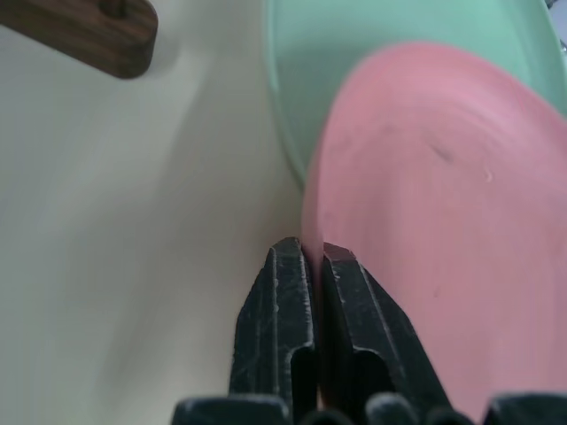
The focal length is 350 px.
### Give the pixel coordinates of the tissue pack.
Not in this picture

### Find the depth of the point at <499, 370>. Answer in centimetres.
13.5 cm

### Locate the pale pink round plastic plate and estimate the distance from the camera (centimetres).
<443, 222>, 14.4 cm

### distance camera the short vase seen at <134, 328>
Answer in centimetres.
No short vase in this image

